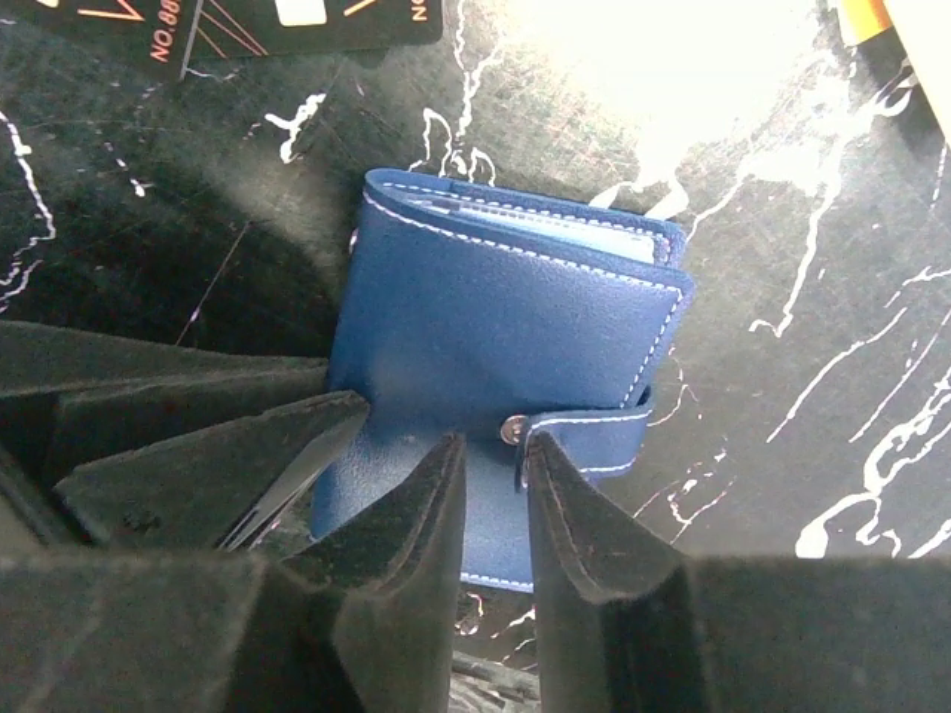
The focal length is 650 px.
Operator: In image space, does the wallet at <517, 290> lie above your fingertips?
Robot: Yes.
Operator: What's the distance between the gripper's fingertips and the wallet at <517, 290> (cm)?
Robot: Around 3.6 centimetres, I'd say.
